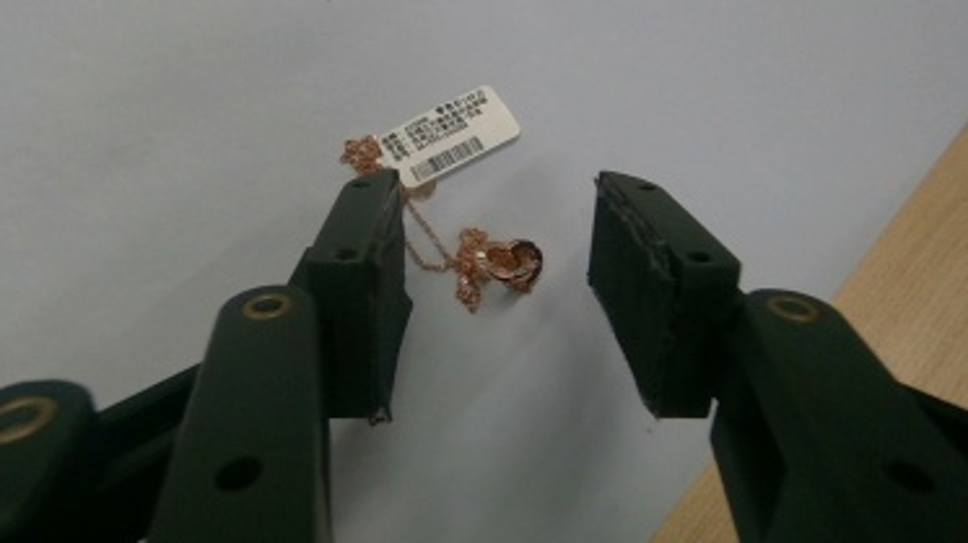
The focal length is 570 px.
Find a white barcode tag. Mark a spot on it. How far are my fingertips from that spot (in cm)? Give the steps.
Where the fingertips would meet: at (487, 207), depth ≈ 10.8 cm
White barcode tag: at (452, 138), depth ≈ 12.6 cm
Forward = object depth - fingertip depth = 12.6 - 10.8 = 1.8 cm
Right of the fingertips ≈ -0.7 cm
Down from the fingertips ≈ -1.6 cm
Straight-line distance = √(forward² + right² + down²) = √(1.8² + (-0.7)² + (-1.6)²) = 2.5 cm
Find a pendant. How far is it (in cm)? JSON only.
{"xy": [499, 266], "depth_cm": 11.7}
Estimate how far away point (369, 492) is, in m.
0.101
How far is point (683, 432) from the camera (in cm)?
11.2
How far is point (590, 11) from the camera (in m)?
0.145
